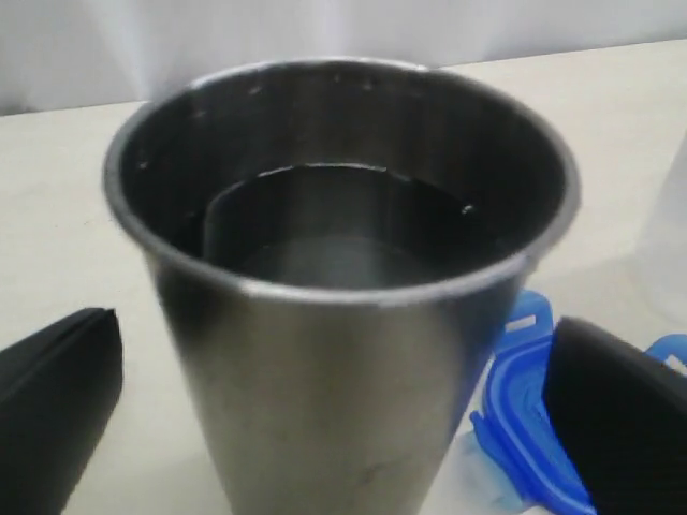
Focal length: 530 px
Between the tumbler seen at (344,323) and the lid seen at (515,420), what's closest to the camera? Answer: I'd say the tumbler.
Find the depth of point (466,371). Give it in metres. Answer: 0.103 meters or so.
Find the distance between point (87,458) and the camera. Give it in metres. Answer: Close to 0.108 meters.
How much farther than point (322,249) is point (488,393) from the camera? Give it in metres. Answer: 0.064 meters behind.
Which of these two is further from the camera: point (484,174), point (295,173)? Answer: point (295,173)
Tell me the distance from the viewpoint to point (256,324). Give it in metres. Answer: 0.079 meters.
Kindly provide the distance between the lid seen at (515,420) and point (322,249). Give it in metres. Answer: roughly 0.117 meters
